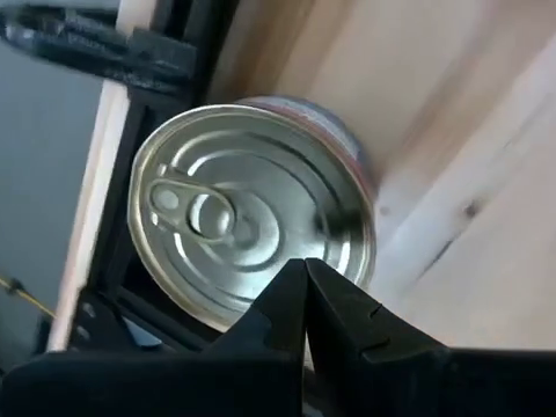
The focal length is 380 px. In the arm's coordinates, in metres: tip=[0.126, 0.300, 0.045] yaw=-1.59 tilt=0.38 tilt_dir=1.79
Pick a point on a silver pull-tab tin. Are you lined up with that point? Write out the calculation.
Silver pull-tab tin: at (247, 214)
Going straight down, the gripper lands at: (323, 247)
Offset right in the image ≈ -0.026 m
Offset up in the image ≈ 0.008 m
Image right, in the arm's axes = (cos(yaw), sin(yaw)) = (cos(-1.59), sin(-1.59)) = (-0.019, -1.000)
Image up, in the arm's axes = (-sin(yaw), cos(yaw)) = (1.000, -0.019)
Move = offset right × image right + offset up × image up = -0.026 × (-0.019, -1.000) + 0.008 × (1.000, -0.019) = (0.008, 0.026) m
Goal = tip + move = (0.126, 0.300) + (0.008, 0.026) = (0.134, 0.326) m
Distance to move = √(0.008² + 0.026²) = 0.027 m
Lined up (within 0.02 m)? 0.027 ≥ 0.02, so no
